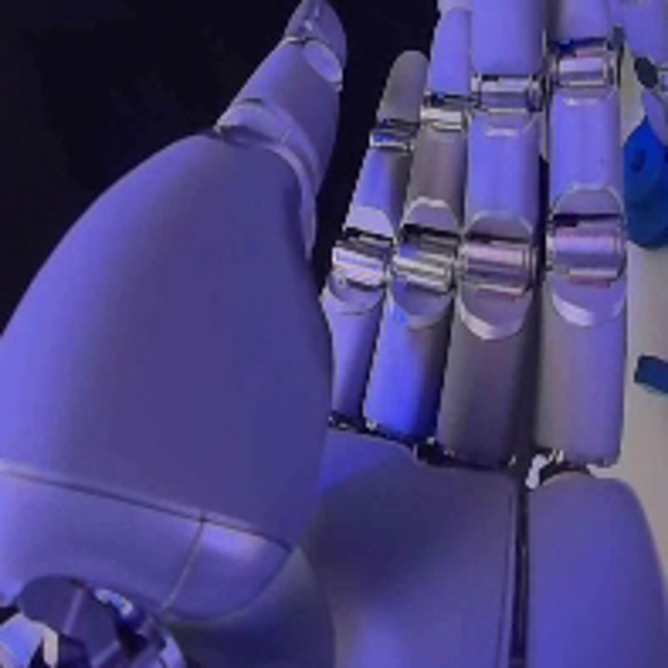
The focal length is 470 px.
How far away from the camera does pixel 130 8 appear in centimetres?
61.8

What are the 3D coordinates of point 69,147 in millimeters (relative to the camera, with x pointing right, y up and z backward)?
(-426, 221, -632)

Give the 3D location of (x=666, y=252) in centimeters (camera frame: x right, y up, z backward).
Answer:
(17.0, 2.1, -20.4)

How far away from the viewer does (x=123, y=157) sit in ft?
2.053

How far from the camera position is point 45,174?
634 mm

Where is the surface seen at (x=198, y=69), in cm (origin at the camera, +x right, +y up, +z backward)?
(-20.4, 31.3, -61.8)

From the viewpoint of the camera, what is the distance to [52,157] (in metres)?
0.633

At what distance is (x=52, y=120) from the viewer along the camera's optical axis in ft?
2.071

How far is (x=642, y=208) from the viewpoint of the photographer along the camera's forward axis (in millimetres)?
204

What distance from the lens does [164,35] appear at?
0.618m

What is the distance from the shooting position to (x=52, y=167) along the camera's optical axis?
63.4 cm

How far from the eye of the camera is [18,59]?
2.069 feet
